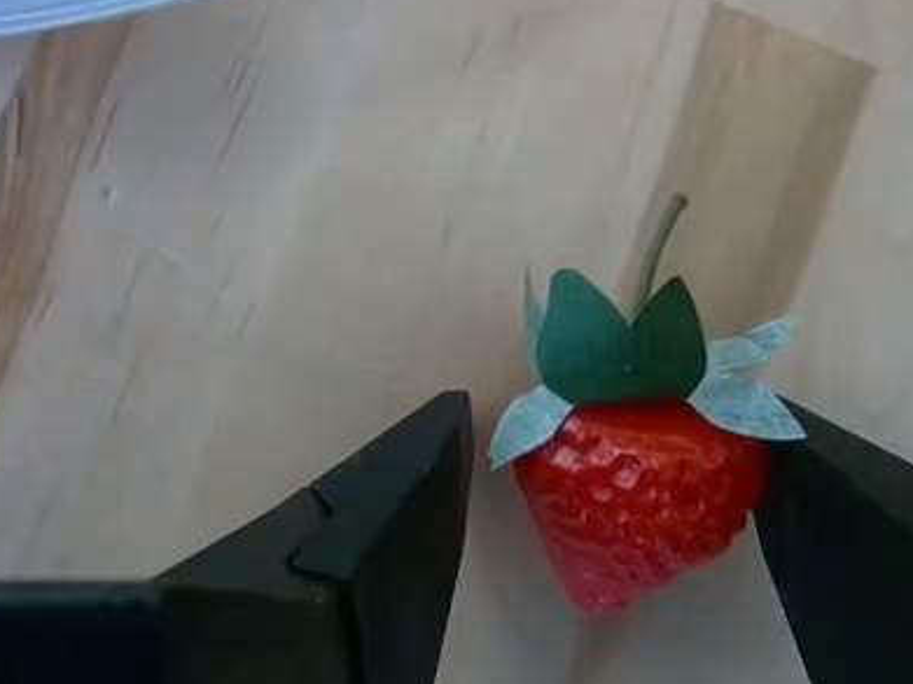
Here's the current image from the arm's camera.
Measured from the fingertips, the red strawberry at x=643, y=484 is 19mm away.
